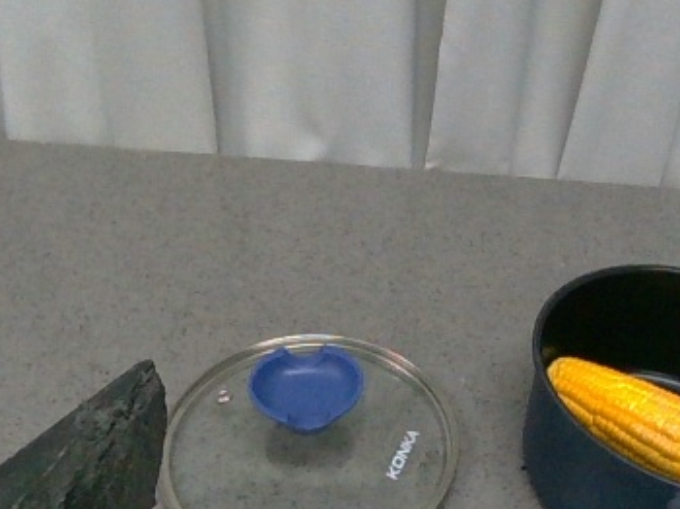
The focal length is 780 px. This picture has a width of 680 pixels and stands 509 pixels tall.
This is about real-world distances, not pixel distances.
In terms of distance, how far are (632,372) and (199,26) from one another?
0.457 m

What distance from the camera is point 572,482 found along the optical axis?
1.216 feet

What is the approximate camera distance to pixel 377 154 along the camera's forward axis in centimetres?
72.2

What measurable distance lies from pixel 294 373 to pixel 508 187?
35.2cm

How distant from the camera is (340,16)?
2.143 ft

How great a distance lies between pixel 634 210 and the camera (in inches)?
26.52

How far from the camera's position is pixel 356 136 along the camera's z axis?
0.716 m

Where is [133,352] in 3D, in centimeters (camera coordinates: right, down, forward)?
(-13.3, 6.3, 51.6)

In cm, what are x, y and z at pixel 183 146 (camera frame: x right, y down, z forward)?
(-14.6, -10.2, 74.8)

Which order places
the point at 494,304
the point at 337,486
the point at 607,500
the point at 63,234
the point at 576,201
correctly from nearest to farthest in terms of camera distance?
the point at 607,500, the point at 337,486, the point at 494,304, the point at 63,234, the point at 576,201

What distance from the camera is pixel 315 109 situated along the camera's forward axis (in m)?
0.712

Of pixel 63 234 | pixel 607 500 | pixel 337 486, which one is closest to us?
pixel 607 500

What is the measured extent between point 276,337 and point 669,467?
0.871ft

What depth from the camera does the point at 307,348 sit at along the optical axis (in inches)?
20.08

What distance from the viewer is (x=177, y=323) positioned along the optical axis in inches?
21.27

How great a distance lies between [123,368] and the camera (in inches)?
19.85

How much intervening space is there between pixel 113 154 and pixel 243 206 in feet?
0.523

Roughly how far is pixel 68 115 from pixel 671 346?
1.868 feet

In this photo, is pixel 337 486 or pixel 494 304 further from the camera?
pixel 494 304

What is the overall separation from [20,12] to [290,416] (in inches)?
19.03

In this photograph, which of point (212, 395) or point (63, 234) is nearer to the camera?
point (212, 395)

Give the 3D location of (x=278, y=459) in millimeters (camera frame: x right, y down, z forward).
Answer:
(-33, 114, 439)
